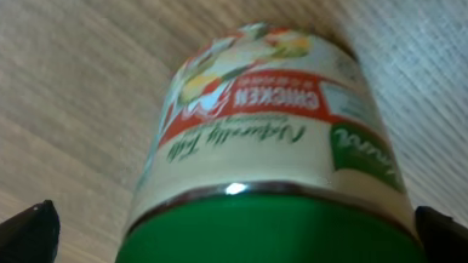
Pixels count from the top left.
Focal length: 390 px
The jar at column 267, row 142: how do the jaws need to move on all three axes to get there? Round it. Use a full sentence.
Seen from the gripper's frame, the fingertips reach the jar at column 267, row 142 by moving 1 centimetre to the right, 3 centimetres up and 1 centimetre back.
